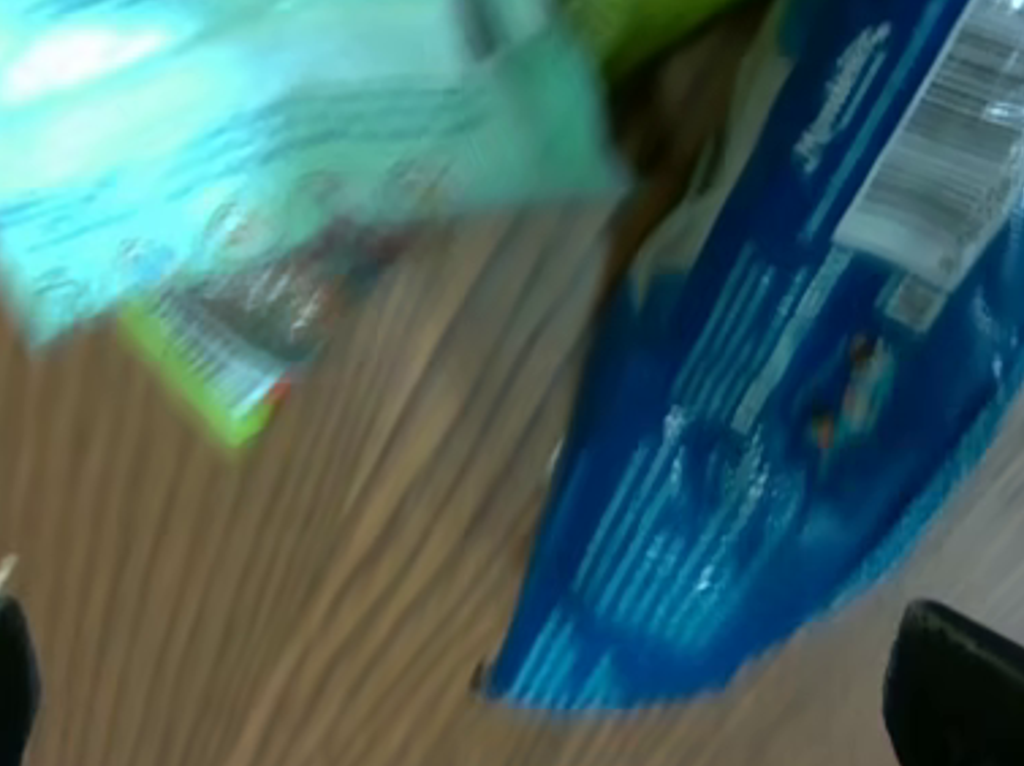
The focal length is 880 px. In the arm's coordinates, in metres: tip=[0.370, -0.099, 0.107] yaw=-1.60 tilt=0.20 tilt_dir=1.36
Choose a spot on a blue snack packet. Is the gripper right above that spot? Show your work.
Blue snack packet: pixel (835, 311)
Spot straight below the gripper: (561, 289)
Gap right in the image ~ 0.045 m
Gap up in the image ~ 0.020 m (measured parallel to the ground, though from here the point appears below the landing spot)
Image right, in the arm's axes = (cos(yaw), sin(yaw)) = (cos(-1.60), sin(-1.60)) = (-0.029, -1.000)
Image up, in the arm's axes = (-sin(yaw), cos(yaw)) = (1.000, -0.029)
Move = gap right * image right + gap up * image up = 0.045 * (-0.029, -1.000) + 0.020 * (1.000, -0.029) = (0.019, -0.046) m
Target = tip + move = (0.370, -0.099) + (0.019, -0.046) = (0.389, -0.145) m
Length of the move = sqrt(0.019**2 + (-0.046)**2) = 0.050 m
Lined up (within 0.02 m)? 0.050 >= 0.02, so no
